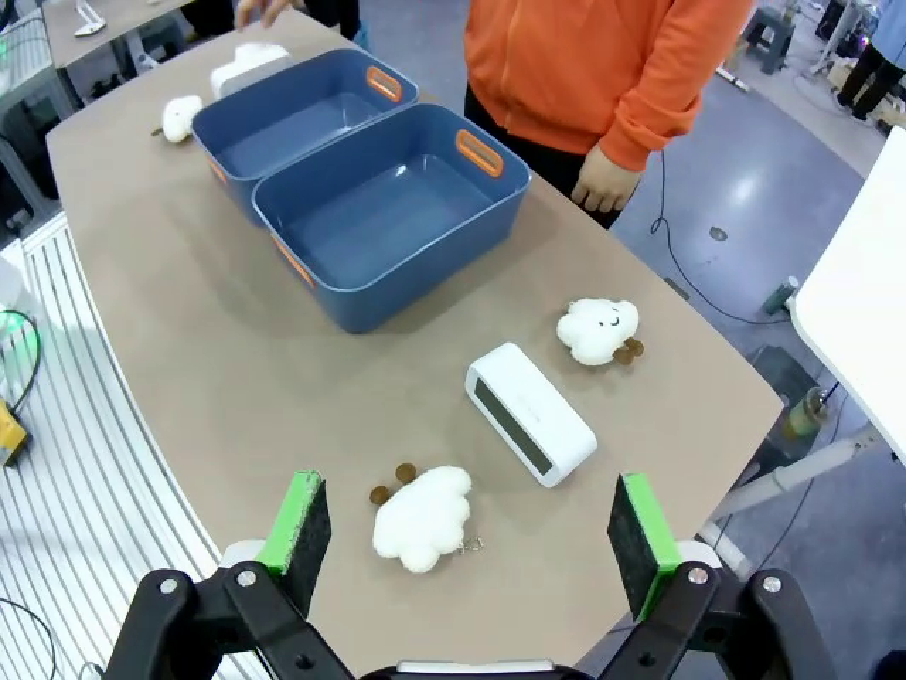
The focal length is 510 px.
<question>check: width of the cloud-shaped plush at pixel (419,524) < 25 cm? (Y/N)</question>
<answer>Y</answer>
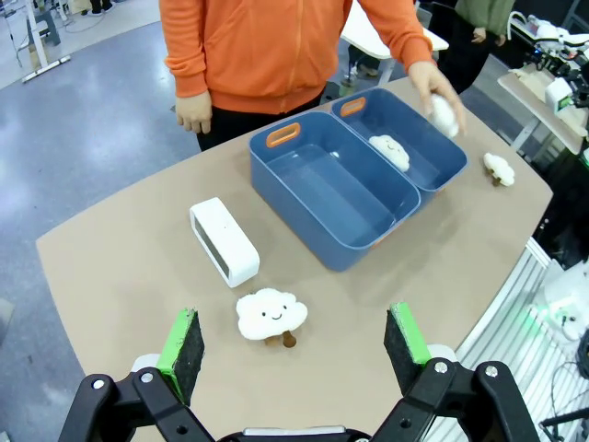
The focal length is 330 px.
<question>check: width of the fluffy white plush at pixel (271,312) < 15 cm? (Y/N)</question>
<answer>Y</answer>
